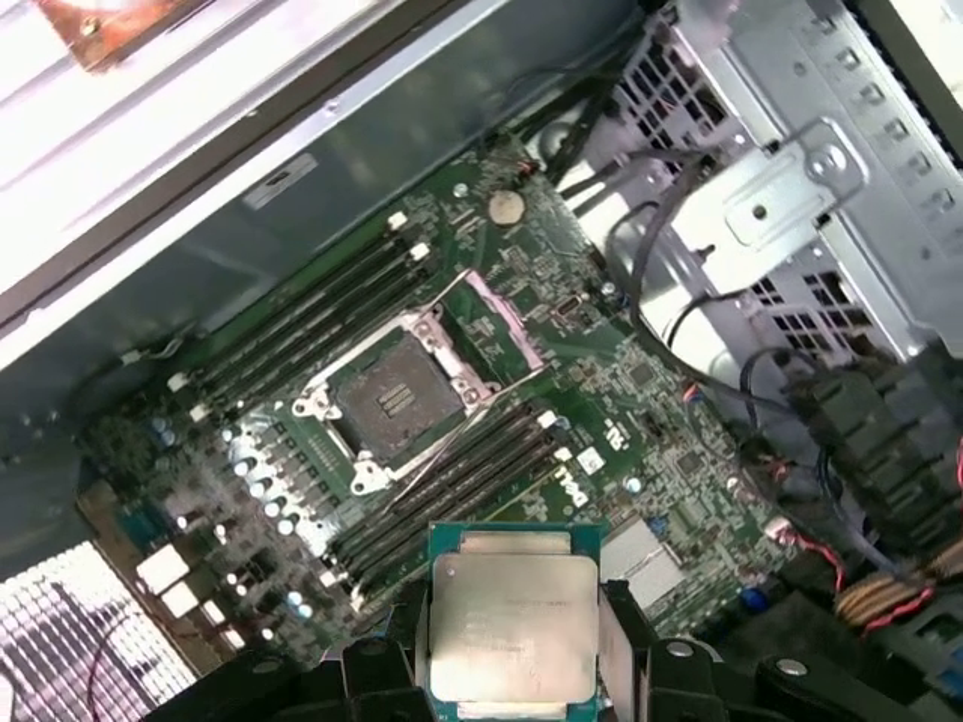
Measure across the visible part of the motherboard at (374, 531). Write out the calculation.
True span ≈ 28.0 cm
Edges: (232, 631), (639, 347)
Span in pixels = √((639 − 232)² + (631 − 347)²) = 496 px
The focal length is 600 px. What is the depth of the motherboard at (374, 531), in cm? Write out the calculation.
Depth = focal length × true span ÷ span in pixels = 600 × 28.0 ÷ 496 = 33.9 cm
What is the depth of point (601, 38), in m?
0.324
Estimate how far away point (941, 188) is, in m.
0.265
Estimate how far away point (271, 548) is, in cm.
34.1
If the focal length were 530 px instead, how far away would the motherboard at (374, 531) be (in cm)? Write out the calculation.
Depth = focal length × true span ÷ span in pixels = 530 × 28.0 ÷ 496 = 29.9 cm
